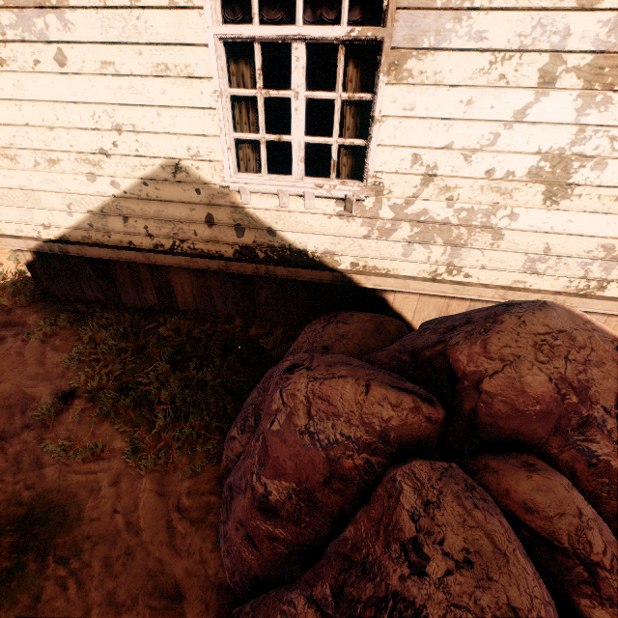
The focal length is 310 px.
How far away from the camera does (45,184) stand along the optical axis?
343 centimetres

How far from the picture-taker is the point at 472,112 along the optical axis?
2438 mm

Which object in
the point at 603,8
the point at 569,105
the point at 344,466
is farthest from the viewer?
the point at 569,105

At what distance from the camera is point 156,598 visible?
6.56ft

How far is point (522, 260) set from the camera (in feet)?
10.0

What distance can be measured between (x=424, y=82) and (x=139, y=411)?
387cm

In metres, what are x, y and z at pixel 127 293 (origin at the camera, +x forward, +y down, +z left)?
(4.34, -0.22, 2.54)

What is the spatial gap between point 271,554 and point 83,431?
2.39 meters

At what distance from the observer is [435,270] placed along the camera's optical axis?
3273mm

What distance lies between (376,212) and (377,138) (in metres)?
0.65

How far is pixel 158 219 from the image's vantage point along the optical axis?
3457mm

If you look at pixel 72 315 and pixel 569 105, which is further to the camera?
pixel 72 315

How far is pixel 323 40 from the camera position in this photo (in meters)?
2.37

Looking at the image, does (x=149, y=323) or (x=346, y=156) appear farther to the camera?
(x=149, y=323)

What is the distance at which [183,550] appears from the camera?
7.25 feet

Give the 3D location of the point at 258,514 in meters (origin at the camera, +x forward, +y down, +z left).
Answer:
(1.59, 1.06, 0.26)

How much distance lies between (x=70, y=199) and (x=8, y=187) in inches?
29.9

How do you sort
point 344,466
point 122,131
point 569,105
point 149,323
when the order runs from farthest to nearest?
1. point 149,323
2. point 122,131
3. point 569,105
4. point 344,466

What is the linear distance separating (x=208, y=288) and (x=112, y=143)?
1.80 metres

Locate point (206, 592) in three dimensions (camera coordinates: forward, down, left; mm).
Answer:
(2041, 1872, 679)

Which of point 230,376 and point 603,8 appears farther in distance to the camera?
point 230,376

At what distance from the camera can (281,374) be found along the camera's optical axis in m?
1.94

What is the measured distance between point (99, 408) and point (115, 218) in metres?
2.09
